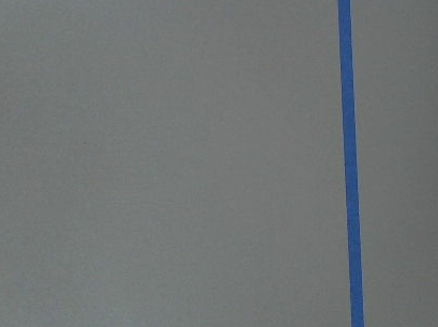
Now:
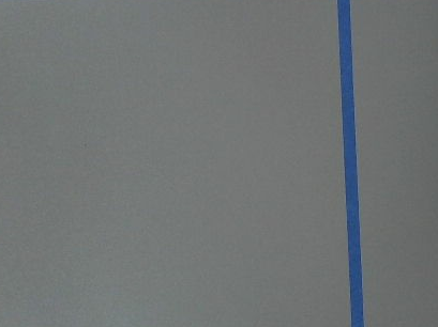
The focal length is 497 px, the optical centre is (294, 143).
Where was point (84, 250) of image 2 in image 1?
[83, 248]
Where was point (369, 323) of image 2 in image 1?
[370, 321]
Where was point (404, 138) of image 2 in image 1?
[404, 136]
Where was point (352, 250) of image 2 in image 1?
[353, 248]
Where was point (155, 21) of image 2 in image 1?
[155, 19]
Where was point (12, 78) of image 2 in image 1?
[12, 76]
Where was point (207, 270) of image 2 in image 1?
[207, 269]
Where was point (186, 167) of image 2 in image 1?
[186, 165]
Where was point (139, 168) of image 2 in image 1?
[139, 166]
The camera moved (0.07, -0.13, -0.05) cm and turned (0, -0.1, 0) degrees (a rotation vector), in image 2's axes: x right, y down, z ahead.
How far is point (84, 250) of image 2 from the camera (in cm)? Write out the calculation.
Same point in image 1: (83, 248)
Lens distortion: small
With the camera's turn undone = (83, 248) rotated by (0, 0.1, 0) degrees = (84, 248)
Parallax in y = 248 − 250 = -2 px, too small to triangulate
Depth by eye ≈ 39.4 cm
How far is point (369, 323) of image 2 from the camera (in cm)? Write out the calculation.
Same point in image 1: (370, 321)
Lens distortion: small
With the camera's turn undone = (370, 321) rotated by (0, 0.1, 0) degrees = (371, 321)
Parallax in x = 371 − 369 = 2 px, too small to triangulate
Depth by eye ≈ 40.1 cm
